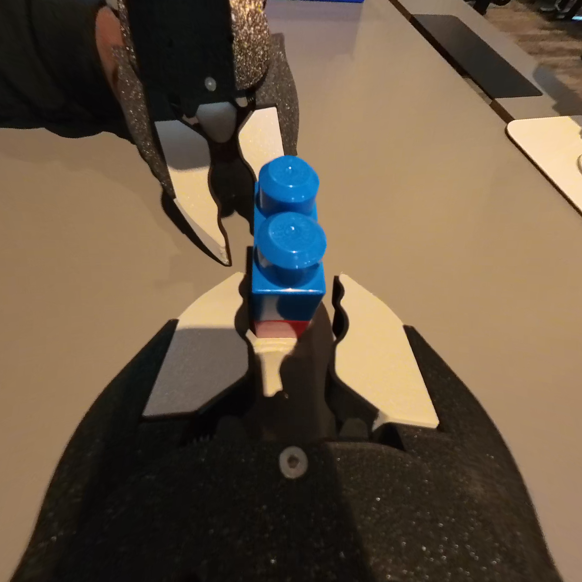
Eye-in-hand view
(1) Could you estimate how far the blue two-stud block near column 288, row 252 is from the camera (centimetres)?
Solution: 8.9 centimetres
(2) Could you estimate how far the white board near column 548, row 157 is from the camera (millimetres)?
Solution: 288 millimetres
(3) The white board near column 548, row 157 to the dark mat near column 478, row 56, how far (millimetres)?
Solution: 243 millimetres
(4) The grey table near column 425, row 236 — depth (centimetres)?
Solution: 22.3 centimetres
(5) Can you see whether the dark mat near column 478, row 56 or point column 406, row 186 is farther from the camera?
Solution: The dark mat near column 478, row 56
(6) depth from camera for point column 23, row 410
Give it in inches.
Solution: 5.4 inches
